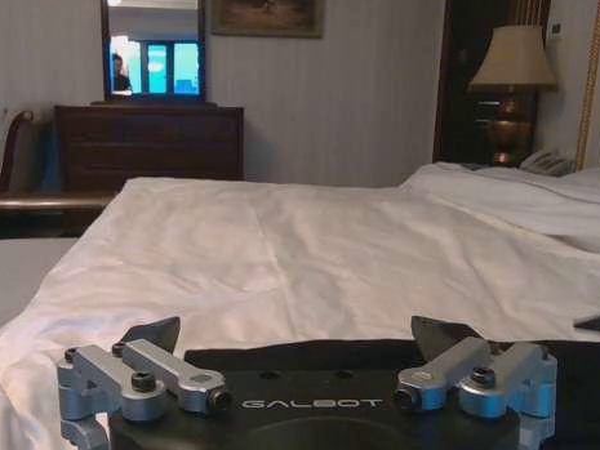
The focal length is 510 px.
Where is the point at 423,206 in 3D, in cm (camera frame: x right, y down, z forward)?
(33.6, -5.1, 141.2)

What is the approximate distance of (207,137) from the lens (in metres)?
3.20

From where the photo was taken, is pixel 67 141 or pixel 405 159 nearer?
pixel 67 141

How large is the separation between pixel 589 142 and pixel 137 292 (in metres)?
2.45

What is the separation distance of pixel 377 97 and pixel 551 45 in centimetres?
137.3

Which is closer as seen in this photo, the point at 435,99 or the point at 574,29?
the point at 574,29

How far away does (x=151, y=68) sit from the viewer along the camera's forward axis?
3467 millimetres

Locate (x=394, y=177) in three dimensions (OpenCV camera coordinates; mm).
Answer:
(742, -381, 4080)

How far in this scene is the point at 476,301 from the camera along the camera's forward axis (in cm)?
82.8

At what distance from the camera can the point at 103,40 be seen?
3339 millimetres

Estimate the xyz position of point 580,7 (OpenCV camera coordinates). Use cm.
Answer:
(137.9, -107.8, 255.4)

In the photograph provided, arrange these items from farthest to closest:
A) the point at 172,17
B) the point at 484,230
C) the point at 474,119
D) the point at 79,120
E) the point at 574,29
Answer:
the point at 474,119 → the point at 172,17 → the point at 79,120 → the point at 574,29 → the point at 484,230

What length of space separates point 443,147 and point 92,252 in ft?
11.01

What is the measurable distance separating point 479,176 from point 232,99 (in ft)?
7.82

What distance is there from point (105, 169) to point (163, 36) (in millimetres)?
1050

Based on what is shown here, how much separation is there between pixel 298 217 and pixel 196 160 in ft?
6.77

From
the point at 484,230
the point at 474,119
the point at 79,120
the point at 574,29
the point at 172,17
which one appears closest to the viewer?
the point at 484,230

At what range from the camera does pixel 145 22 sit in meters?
3.39

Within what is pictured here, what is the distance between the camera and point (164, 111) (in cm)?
310.7

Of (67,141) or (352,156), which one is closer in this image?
(67,141)

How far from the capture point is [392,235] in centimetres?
114.9

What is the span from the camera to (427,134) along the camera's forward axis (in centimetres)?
406.3

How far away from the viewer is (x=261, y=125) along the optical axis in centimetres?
375.5
